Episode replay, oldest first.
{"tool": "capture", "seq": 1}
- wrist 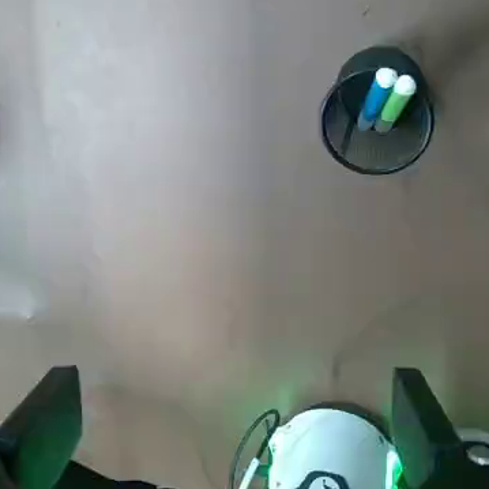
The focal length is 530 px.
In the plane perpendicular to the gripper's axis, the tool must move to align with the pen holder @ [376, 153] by 102 mm right and 49 mm up.
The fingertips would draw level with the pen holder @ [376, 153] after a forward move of 318 mm.
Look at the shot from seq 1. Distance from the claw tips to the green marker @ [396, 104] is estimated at 295 mm.
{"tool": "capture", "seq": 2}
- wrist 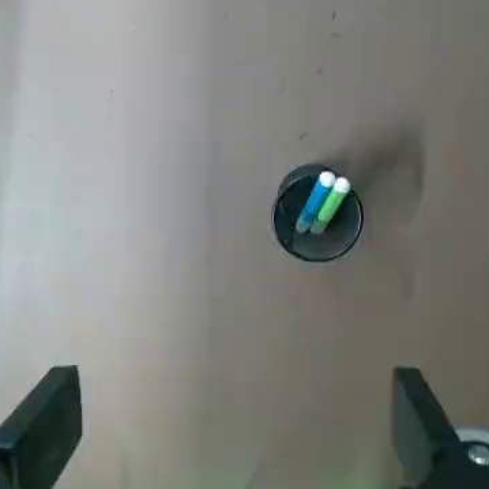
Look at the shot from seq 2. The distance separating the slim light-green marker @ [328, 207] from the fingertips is 378 mm.
